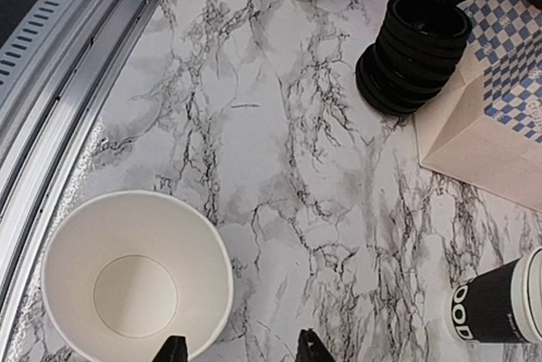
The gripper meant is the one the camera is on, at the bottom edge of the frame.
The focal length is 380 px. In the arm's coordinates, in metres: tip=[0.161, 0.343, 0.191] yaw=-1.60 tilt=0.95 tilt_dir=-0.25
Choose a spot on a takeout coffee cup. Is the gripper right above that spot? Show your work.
Takeout coffee cup: pixel (136, 274)
Going straight down, the gripper lands at: (195, 347)
Gap right in the picture ~ -0.025 m
Gap up in the picture ~ 0.049 m
Picture right, in the arm's axes = (cos(yaw), sin(yaw)) = (cos(-1.60), sin(-1.60)) = (-0.029, -1.000)
Picture up, in the arm's axes = (-sin(yaw), cos(yaw)) = (1.000, -0.029)
Move = gap right * picture right + gap up * picture up = -0.025 * (-0.029, -1.000) + 0.049 * (1.000, -0.029) = (0.050, 0.024) m
Goal = tip + move = (0.161, 0.343) + (0.050, 0.024) = (0.211, 0.367) m
Length of the move = sqrt(0.050**2 + 0.024**2) = 0.055 m
Lined up (within 0.02 m)? 0.055 >= 0.02, so no
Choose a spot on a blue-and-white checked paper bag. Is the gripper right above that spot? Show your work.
Blue-and-white checked paper bag: pixel (509, 129)
Going straight down, the gripper lands at: (195, 347)
Gap right in the picture ~ 0.299 m
Gap up in the picture ~ 0.167 m
Picture right, in the arm's axes = (cos(yaw), sin(yaw)) = (cos(-1.60), sin(-1.60)) = (-0.029, -1.000)
Picture up, in the arm's axes = (-sin(yaw), cos(yaw)) = (1.000, -0.029)
Move = gap right * picture right + gap up * picture up = 0.299 * (-0.029, -1.000) + 0.167 * (1.000, -0.029) = (0.158, -0.304) m
Goal = tip + move = (0.161, 0.343) + (0.158, -0.304) = (0.319, 0.039) m
Length of the move = sqrt(0.158**2 + (-0.304)**2) = 0.343 m
Lined up (within 0.02 m)? 0.343 >= 0.02, so no
